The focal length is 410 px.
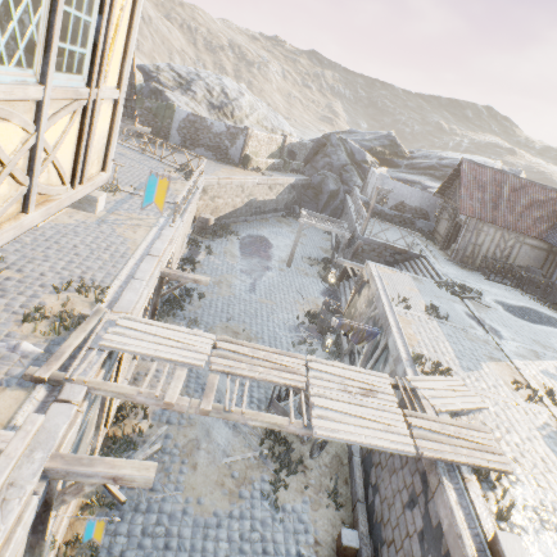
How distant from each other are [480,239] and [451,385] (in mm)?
15463

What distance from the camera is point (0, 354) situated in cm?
796

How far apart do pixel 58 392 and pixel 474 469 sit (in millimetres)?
7743

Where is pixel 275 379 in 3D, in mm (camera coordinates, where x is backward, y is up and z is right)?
(-8772, -1992, -10)

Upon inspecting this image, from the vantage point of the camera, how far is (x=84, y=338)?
870 cm

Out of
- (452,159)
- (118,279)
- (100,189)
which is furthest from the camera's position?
(452,159)

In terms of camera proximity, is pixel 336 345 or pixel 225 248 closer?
pixel 336 345

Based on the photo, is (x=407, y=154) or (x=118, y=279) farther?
(x=407, y=154)

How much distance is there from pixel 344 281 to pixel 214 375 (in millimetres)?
16667

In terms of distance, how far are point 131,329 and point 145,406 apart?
4.07m

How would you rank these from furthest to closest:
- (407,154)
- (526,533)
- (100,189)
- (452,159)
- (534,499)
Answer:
1. (407,154)
2. (452,159)
3. (100,189)
4. (534,499)
5. (526,533)

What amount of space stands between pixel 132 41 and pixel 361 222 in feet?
69.3

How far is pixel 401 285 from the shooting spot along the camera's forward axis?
682 inches

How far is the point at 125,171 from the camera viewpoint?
21519 mm

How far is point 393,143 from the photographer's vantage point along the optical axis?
43347mm

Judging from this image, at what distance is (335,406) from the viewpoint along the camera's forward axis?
855 cm

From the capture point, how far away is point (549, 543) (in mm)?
7125

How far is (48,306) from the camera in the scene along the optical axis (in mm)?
9562

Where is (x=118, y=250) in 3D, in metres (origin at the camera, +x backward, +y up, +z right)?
(-12.93, 0.93, -4.70)

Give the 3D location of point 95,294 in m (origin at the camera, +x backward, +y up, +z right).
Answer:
(-10.12, -0.28, -4.14)

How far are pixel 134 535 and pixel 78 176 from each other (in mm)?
7988

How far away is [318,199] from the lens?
36524 millimetres

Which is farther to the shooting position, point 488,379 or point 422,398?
point 488,379
